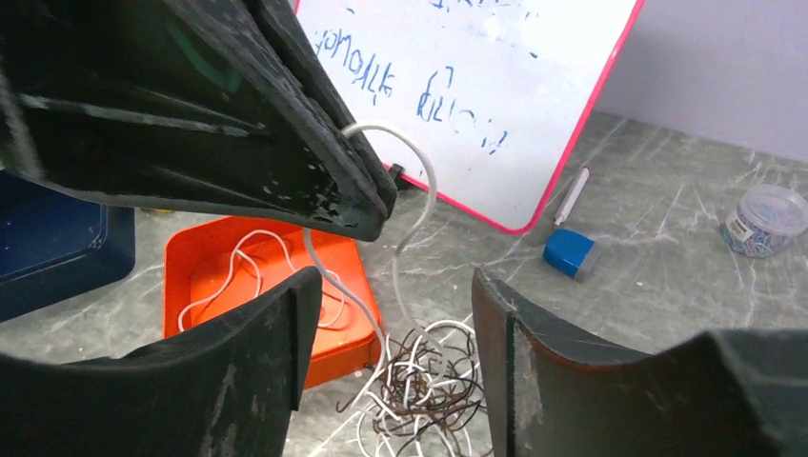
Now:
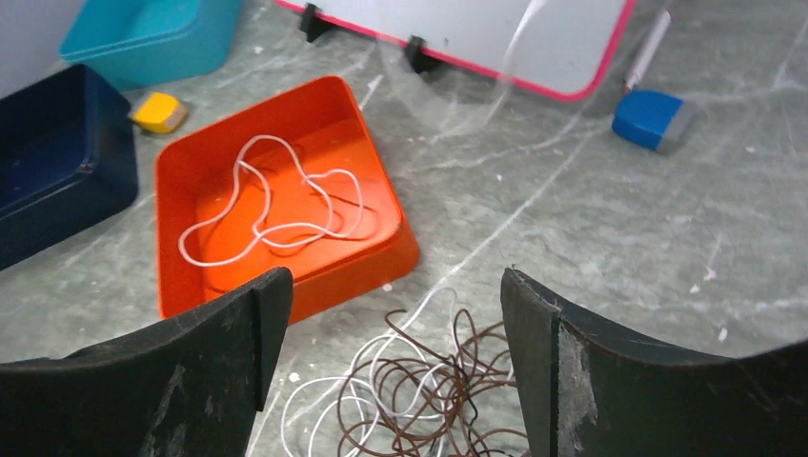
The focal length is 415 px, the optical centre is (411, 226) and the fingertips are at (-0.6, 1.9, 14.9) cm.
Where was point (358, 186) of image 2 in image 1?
[340, 282]
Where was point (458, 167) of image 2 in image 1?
[423, 274]
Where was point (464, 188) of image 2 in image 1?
[426, 293]
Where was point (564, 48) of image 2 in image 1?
[513, 186]
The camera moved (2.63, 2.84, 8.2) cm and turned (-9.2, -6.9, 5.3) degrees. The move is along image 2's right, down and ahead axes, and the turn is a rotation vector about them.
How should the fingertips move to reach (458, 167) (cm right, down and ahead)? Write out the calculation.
Same point in image 1: (423, 274)
Lens distortion: small
With the camera's turn undone = (423, 274) rotated by (9.2, 6.9, -5.3) degrees = (475, 204)
Parallax in y = 204 - 167 = 37 px
Pixels from centre = 204 - 226 = -22 px
Depth = (focal length * move down - pixels from centre * move ahead) / parallax = (415 * 2.84 - (-22) * 8.2) / 37 = (1178.6 - (-180.4)) / 37 = 1359 / 37 = 36.7 cm
Right of the camera = (x - centre x) * depth / focal length = (458 - 411) * 36.7 / 415 = 4.2 cm
Down from the camera = (y - centre y) * depth / focal length = (167 - 226) * 36.7 / 415 = -5.2 cm
From the fingertips = (right, down, depth) - fingertips = (4.2, -5.2, 36.7) - (-0.6, 1.9, 14.9) = (4.8, -7.1, 21.8) cm
Between the fingers? no
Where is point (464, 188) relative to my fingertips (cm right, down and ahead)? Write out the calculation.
Same point in image 1: (426, 293)
Lens distortion: small
With the camera's turn undone = (426, 293) rotated by (9.2, 6.9, -5.3) degrees = (479, 222)
Parallax in y = 222 - 188 = 34 px
Pixels from centre = 222 - 226 = -4 px
Depth = (focal length * move down - pixels from centre * move ahead) / parallax = (415 * 2.84 - (-4) * 8.2) / 34 = (1178.6 - (-32.8)) / 34 = 1211.4 / 34 = 35.6 cm
Right of the camera = (x - centre x) * depth / focal length = (464 - 411) * 35.6 / 415 = 4.5 cm
Down from the camera = (y - centre y) * depth / focal length = (188 - 226) * 35.6 / 415 = -3.3 cm
From the fingertips = (right, down, depth) - fingertips = (4.5, -3.3, 35.6) - (-0.6, 1.9, 14.9) = (5.1, -5.2, 20.7) cm
Between the fingers? no
